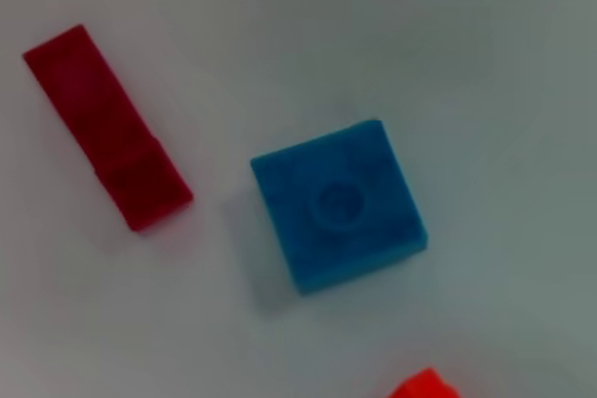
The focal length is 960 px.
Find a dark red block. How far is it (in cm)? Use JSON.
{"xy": [108, 126], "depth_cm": 22.6}
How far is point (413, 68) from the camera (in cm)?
24.4
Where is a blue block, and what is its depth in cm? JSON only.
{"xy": [338, 203], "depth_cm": 22.2}
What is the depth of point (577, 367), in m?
0.225
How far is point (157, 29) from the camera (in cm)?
24.3
